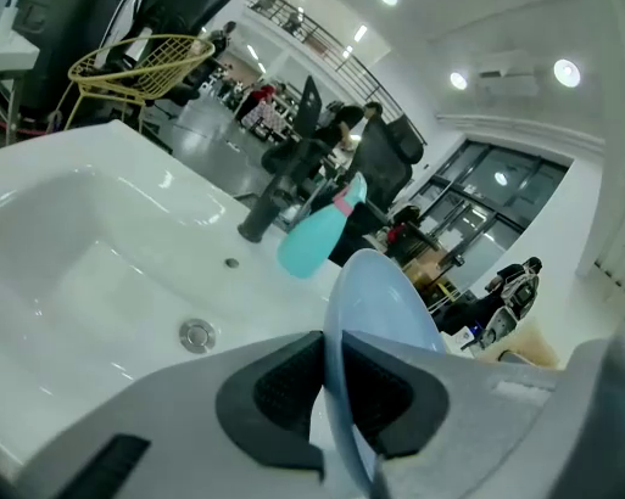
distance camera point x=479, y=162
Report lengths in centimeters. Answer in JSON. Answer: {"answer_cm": 335.7}
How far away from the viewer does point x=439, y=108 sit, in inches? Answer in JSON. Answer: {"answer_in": 160.0}
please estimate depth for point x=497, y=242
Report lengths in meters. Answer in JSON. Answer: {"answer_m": 2.524}
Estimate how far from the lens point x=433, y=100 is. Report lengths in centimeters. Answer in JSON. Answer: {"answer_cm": 388.0}
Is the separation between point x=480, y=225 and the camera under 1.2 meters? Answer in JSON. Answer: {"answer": false}
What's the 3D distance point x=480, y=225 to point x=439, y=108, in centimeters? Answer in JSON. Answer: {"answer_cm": 418.6}
